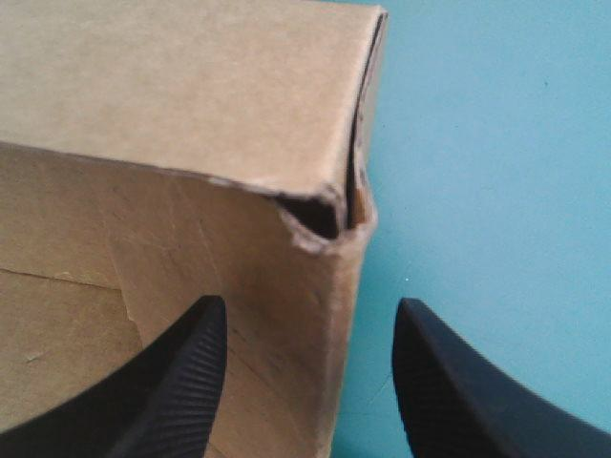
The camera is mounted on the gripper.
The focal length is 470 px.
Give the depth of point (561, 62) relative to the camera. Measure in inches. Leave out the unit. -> 10.4
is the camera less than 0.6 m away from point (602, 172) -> Yep
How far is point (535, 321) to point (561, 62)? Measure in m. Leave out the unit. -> 0.144
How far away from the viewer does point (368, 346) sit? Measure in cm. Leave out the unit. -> 26.9
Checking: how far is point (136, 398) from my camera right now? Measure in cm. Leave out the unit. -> 7.4
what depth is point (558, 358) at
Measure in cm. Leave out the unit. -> 25.8
